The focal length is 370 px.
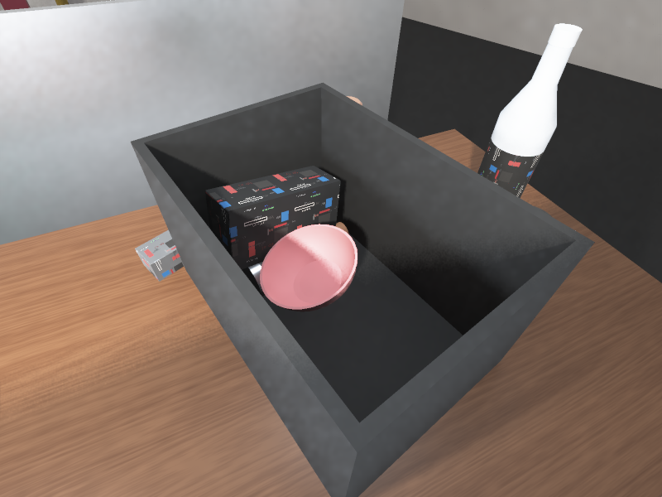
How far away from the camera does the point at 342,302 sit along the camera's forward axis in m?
0.52

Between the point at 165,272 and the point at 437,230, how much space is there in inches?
15.39

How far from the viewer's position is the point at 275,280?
0.45 m

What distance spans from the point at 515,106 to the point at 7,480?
729mm

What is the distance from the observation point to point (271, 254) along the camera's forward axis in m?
0.46

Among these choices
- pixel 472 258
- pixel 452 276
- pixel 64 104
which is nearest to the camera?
pixel 472 258

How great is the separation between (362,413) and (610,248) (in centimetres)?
50.3

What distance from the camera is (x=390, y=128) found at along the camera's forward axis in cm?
42.4

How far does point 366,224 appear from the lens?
558 mm

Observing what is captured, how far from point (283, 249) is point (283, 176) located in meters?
0.10

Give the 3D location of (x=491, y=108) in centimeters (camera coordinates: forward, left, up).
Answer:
(249.6, -110.0, 95.3)

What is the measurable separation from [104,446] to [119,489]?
5.1cm

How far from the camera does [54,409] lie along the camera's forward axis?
16.40 inches

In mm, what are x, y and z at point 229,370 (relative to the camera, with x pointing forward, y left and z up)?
(451, 125, -151)

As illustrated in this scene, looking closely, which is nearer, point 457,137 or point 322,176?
point 322,176

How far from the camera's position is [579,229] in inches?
24.96

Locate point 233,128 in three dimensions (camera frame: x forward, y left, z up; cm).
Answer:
(45.1, 12.0, 14.8)

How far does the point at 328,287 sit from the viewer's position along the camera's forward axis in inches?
17.45

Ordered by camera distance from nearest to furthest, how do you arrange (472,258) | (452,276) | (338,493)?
1. (338,493)
2. (472,258)
3. (452,276)

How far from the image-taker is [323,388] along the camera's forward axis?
8.55 inches

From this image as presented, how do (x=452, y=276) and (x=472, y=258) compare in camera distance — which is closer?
(x=472, y=258)

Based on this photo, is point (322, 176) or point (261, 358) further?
point (322, 176)

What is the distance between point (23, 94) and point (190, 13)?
0.36 meters
